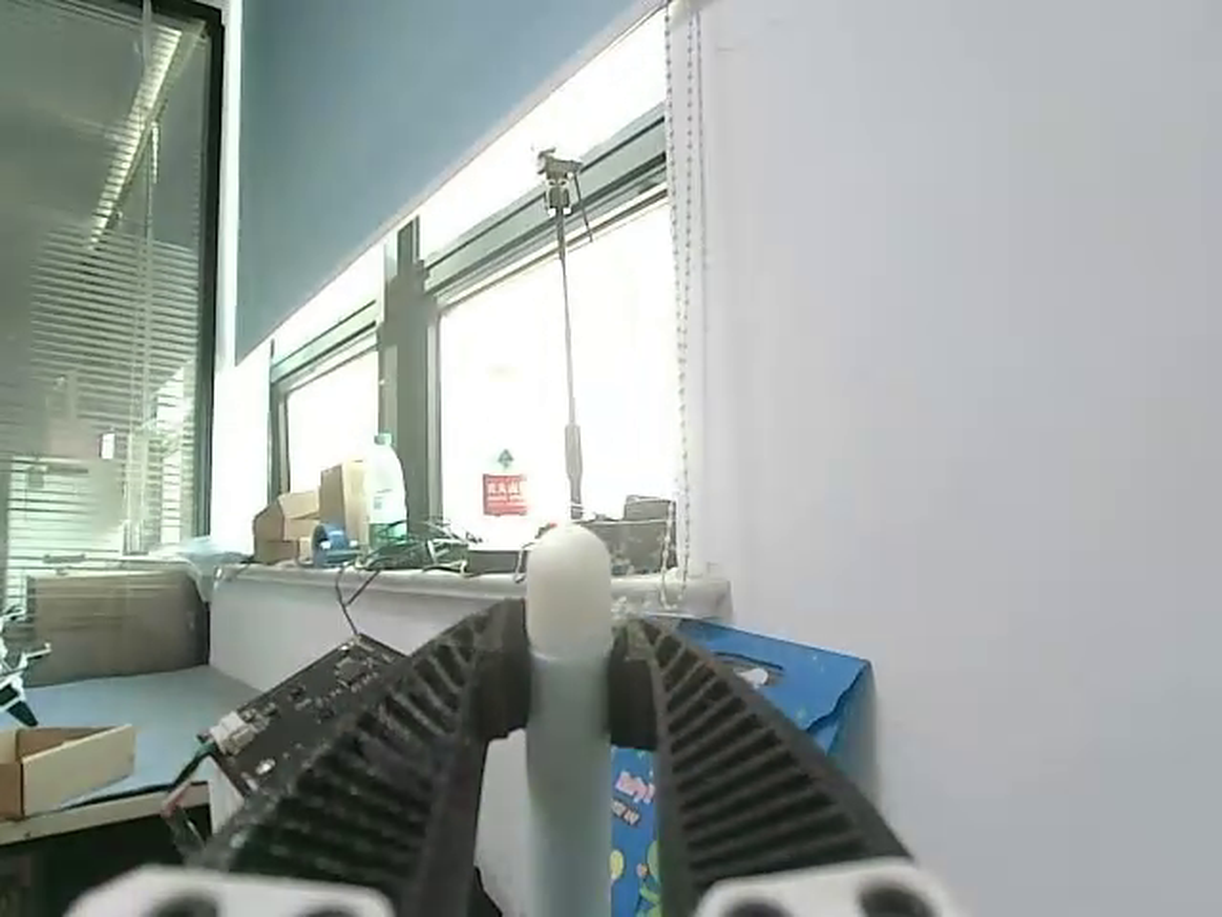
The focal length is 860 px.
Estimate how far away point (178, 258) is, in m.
2.908
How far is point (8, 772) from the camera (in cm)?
122.0
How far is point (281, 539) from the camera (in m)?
2.152
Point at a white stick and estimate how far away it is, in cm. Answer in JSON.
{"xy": [575, 879], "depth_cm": 13.0}
